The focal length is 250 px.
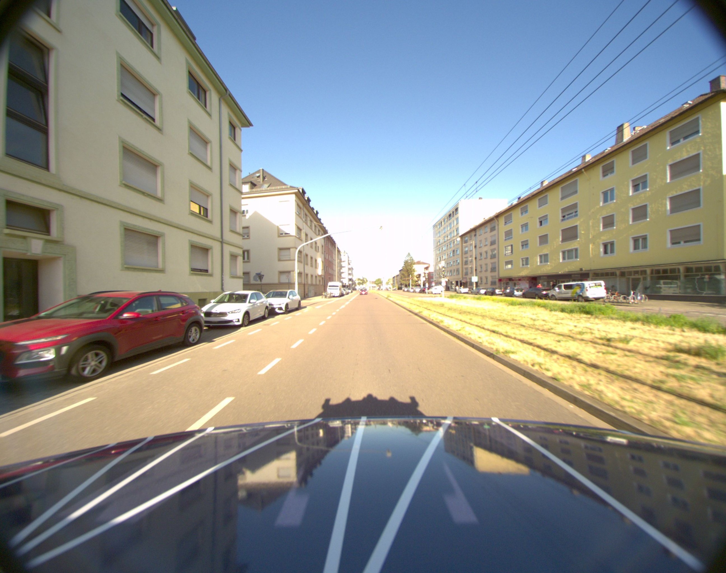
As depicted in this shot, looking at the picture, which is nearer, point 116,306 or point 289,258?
point 116,306

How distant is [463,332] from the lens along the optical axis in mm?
8534

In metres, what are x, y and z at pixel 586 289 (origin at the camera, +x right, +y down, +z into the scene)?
(21.68, 0.06, 24.86)

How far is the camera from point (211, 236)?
48.9ft

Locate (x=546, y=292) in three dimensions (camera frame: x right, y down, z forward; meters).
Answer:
(21.94, 0.42, 30.80)

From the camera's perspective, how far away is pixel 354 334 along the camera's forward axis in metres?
8.93

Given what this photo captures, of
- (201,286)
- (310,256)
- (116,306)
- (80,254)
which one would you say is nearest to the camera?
(116,306)

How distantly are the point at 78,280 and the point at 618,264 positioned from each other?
1560 inches

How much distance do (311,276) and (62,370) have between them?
37.9m

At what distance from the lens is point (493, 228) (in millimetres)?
52271

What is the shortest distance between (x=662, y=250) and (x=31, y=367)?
36.5 metres

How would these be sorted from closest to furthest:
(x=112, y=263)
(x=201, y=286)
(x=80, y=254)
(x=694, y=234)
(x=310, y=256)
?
(x=80, y=254), (x=112, y=263), (x=201, y=286), (x=694, y=234), (x=310, y=256)

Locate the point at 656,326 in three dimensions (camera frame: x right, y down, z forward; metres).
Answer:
(9.10, 1.17, 7.96)

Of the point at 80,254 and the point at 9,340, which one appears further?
the point at 80,254

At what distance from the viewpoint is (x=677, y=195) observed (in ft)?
69.5

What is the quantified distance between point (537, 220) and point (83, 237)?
47.2 m

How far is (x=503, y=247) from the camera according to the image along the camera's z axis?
48.2m

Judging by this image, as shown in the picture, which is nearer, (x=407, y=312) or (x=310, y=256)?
(x=407, y=312)

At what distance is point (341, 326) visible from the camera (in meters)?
10.8

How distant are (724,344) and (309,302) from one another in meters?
28.2

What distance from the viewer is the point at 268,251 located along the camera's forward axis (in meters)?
33.7

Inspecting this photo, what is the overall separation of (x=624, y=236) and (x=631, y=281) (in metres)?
4.46

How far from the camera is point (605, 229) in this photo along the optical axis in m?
27.7
